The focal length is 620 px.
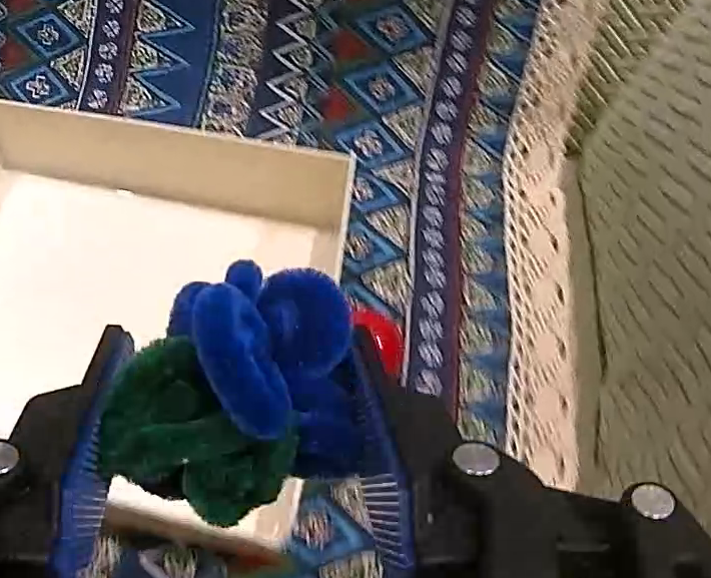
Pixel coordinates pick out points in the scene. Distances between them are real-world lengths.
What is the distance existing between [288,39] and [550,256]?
19.2cm

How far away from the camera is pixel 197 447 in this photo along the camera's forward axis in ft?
0.313

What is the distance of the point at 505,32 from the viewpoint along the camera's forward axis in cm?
32.7

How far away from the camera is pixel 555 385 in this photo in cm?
29.4

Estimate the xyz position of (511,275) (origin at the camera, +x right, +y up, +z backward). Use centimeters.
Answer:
(8.4, 0.5, -32.4)

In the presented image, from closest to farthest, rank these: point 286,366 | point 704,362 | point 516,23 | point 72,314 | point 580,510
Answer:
point 580,510, point 286,366, point 704,362, point 72,314, point 516,23

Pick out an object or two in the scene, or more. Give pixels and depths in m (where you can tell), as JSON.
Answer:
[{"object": "box", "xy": [158, 155], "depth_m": 0.288}, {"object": "red ball", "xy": [379, 336]}]

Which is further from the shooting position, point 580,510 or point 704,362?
point 704,362

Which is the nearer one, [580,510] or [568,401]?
[580,510]

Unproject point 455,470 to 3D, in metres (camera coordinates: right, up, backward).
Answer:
(0.014, -0.025, -0.081)

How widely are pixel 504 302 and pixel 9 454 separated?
0.274 meters

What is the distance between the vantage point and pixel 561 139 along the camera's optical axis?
35.5 cm

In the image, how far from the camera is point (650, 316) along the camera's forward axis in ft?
0.808

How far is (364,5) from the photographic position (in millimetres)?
318

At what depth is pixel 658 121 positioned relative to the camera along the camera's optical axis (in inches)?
10.44

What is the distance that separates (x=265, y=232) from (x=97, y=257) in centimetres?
8.7

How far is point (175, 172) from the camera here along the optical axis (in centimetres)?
29.6

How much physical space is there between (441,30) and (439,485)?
0.997ft
